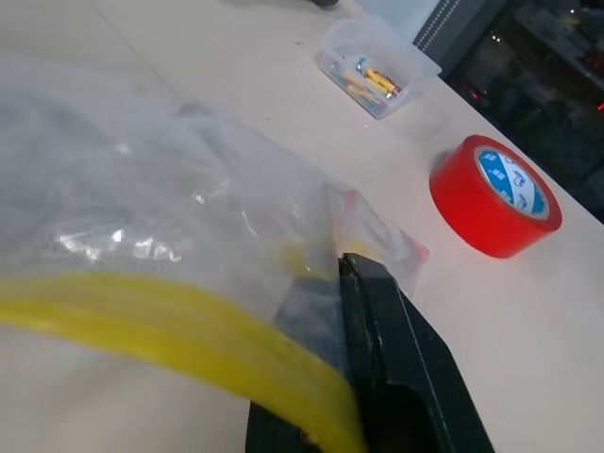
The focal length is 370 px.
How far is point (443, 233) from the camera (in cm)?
31.2
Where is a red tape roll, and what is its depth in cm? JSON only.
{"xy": [495, 195], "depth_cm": 29.4}
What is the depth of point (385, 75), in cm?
41.8
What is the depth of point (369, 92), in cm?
36.8
